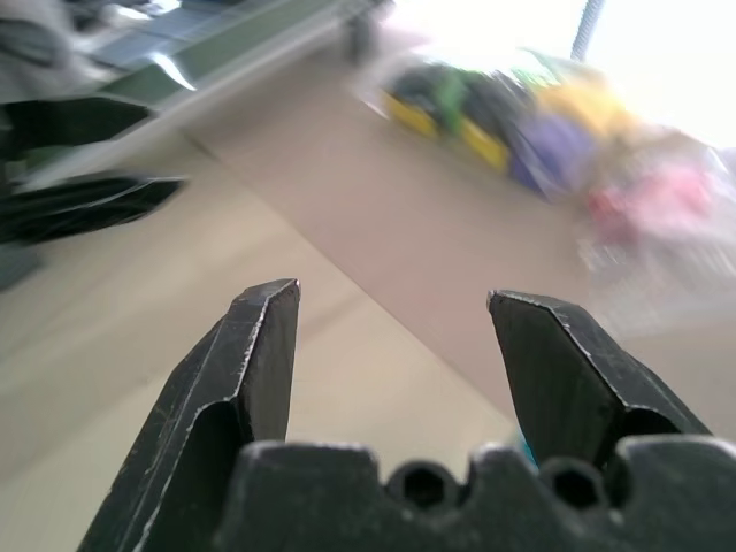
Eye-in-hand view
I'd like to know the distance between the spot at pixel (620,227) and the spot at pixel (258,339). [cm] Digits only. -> 39.1
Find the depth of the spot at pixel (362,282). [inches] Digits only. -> 14.4
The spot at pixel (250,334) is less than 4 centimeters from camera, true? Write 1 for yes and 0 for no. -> 0
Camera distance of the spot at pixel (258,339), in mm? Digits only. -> 70
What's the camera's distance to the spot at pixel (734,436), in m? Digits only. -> 0.278
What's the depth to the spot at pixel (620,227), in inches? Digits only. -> 14.9
